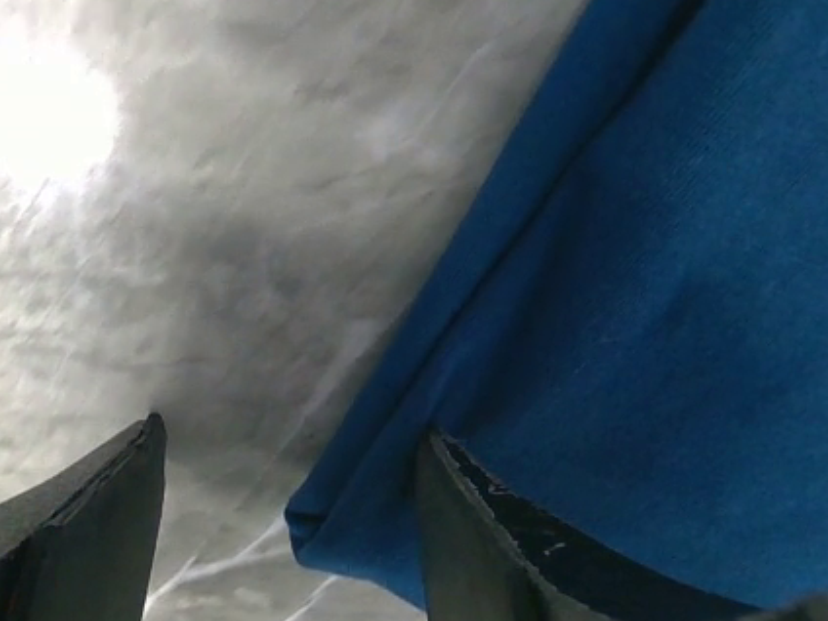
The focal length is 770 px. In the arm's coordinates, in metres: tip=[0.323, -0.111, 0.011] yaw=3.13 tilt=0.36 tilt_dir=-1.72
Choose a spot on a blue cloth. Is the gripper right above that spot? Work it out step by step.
Blue cloth: at (674, 327)
Spot straight below the gripper: (287, 430)
Offset right in the picture ≈ 0.070 m
Offset up in the picture ≈ 0.025 m
Picture right, in the arm's axes = (cos(yaw), sin(yaw)) = (cos(3.13), sin(3.13)) = (-1.000, 0.012)
Picture up, in the arm's axes = (-sin(yaw), cos(yaw)) = (-0.012, -1.000)
Move = offset right · picture right + offset up · picture up = 0.070 · (-1.000, 0.012) + 0.025 · (-0.012, -1.000) = (-0.070, -0.024) m
Goal = tip + move = (0.323, -0.111) + (-0.070, -0.024) = (0.253, -0.135) m
Length of the move = √((-0.070)² + (-0.024)²) = 0.074 m
Lined up (within 0.02 m)? 0.074 ≥ 0.02, so no
